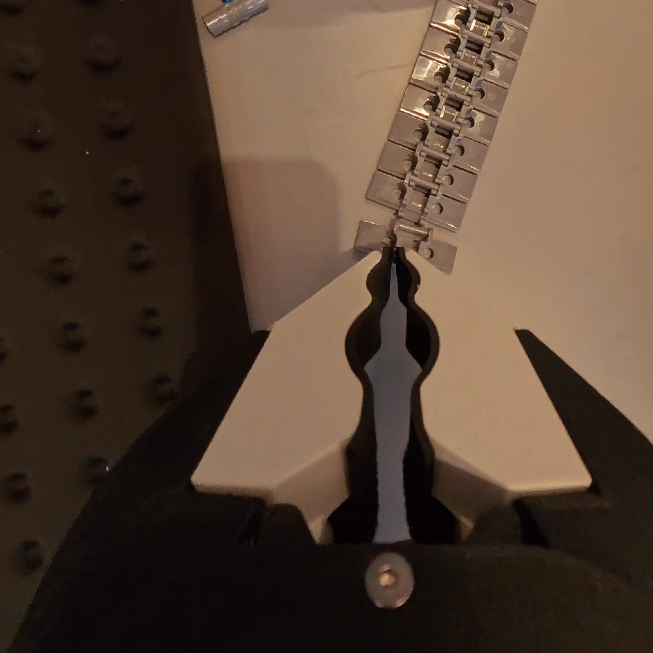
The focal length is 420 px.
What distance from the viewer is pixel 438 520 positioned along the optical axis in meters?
0.163

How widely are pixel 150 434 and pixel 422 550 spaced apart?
4.9 centimetres

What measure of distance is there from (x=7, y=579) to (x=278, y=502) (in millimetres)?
133

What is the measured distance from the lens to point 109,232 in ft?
0.476

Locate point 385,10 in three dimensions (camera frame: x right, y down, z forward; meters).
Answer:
(0.024, -0.125, 0.152)

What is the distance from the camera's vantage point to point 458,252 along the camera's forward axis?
15.6 cm

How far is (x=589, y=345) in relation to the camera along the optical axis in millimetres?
154

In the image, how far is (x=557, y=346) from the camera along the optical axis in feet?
0.509

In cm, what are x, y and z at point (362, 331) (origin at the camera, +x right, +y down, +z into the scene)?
(1.0, 0.1, 10.0)

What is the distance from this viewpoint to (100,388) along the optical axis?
0.148m

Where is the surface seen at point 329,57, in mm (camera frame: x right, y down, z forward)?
(2, -105, 155)

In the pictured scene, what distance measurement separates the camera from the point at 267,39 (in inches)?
6.16

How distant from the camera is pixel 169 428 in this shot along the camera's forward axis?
79mm

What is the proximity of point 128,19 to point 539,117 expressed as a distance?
15.0cm

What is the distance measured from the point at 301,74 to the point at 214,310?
0.096 metres

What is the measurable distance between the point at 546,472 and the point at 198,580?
5.0cm

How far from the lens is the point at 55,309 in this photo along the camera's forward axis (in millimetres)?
148
